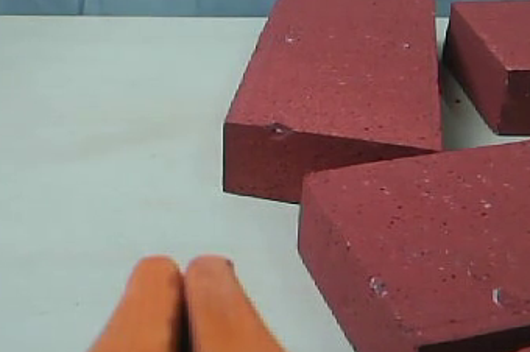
Depth-wise, along the approach, the skewed bricks near (339, 86) lies in front of the fingers by 13.8 inches.
The lateral shift required before the jaws line up with the skewed bricks near (339, 86) is 4.0 inches right.
